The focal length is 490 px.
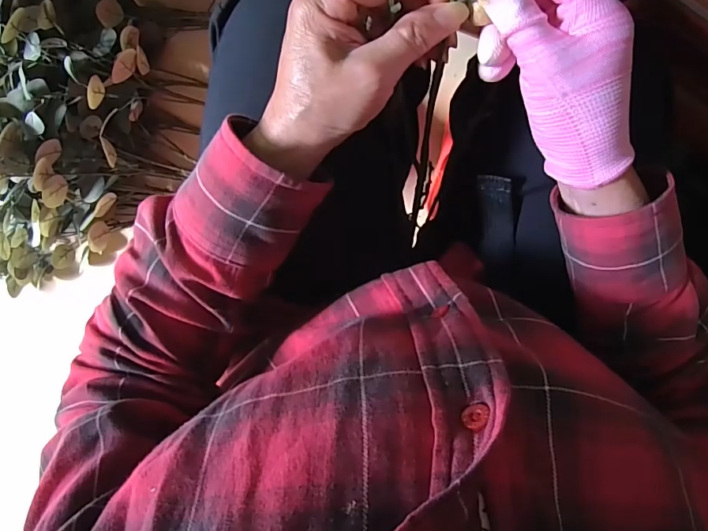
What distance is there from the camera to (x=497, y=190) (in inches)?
12.03

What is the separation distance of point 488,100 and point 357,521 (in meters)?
0.266

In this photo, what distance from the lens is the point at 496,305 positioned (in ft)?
0.865

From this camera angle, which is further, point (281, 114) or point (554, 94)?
point (281, 114)

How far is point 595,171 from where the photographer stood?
0.732 ft

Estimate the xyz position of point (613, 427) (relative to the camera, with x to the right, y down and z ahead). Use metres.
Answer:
(0.106, 0.065, 0.171)

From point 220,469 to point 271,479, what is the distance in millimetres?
25

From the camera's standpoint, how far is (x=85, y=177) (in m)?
0.671

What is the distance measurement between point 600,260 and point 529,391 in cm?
10.7

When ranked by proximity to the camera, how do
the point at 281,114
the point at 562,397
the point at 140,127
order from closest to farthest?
the point at 562,397, the point at 281,114, the point at 140,127

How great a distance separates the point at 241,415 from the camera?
0.628 ft

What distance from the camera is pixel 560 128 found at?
21.6 cm

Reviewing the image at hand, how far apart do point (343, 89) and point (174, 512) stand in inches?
7.70

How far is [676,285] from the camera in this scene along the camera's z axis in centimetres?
24.7

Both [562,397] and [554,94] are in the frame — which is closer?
[562,397]

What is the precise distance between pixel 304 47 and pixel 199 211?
10.1cm

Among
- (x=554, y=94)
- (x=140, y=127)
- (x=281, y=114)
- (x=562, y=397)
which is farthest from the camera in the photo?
(x=140, y=127)

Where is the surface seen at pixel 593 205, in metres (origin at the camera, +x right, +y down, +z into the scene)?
(0.128, -0.035, 0.239)

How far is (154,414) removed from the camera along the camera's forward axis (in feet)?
0.791

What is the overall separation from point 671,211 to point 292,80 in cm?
21.5

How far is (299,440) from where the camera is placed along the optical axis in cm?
17.0

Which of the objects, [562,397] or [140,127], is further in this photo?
[140,127]

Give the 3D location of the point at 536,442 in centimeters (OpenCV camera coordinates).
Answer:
(7.2, 7.0, 17.4)
